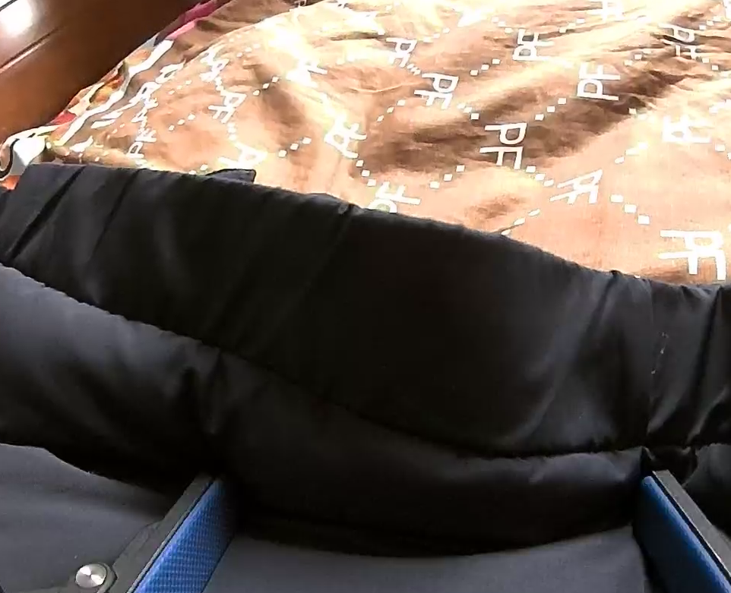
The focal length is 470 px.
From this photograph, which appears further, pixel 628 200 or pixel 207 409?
pixel 628 200

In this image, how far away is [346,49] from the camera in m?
0.331

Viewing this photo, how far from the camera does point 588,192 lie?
0.194 m

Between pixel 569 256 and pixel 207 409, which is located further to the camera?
pixel 569 256

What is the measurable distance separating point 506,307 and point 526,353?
1.1 cm

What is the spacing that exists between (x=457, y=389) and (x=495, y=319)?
1.7 cm

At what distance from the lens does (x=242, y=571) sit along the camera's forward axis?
0.097 metres

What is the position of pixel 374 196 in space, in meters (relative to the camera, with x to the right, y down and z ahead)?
(0.004, -0.056, 0.260)

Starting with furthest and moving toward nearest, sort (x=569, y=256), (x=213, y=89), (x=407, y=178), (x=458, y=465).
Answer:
(x=213, y=89), (x=407, y=178), (x=569, y=256), (x=458, y=465)

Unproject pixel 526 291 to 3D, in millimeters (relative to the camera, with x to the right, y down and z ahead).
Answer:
(35, -1, 97)

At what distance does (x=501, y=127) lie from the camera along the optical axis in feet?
0.828

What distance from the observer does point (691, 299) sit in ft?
0.337

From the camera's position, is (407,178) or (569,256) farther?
(407,178)

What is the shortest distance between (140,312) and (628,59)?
0.953 feet

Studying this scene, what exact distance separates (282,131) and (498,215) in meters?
0.157

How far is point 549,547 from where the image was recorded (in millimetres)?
93

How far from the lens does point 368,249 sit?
0.101 metres

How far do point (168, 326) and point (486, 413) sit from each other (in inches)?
3.20

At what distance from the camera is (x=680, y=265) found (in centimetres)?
14.6

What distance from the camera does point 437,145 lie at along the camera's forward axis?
0.265 m

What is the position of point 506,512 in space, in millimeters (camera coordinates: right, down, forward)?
(31, 48, 93)

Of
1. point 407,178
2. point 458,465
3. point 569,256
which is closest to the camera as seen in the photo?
point 458,465

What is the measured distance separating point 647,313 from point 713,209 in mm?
98
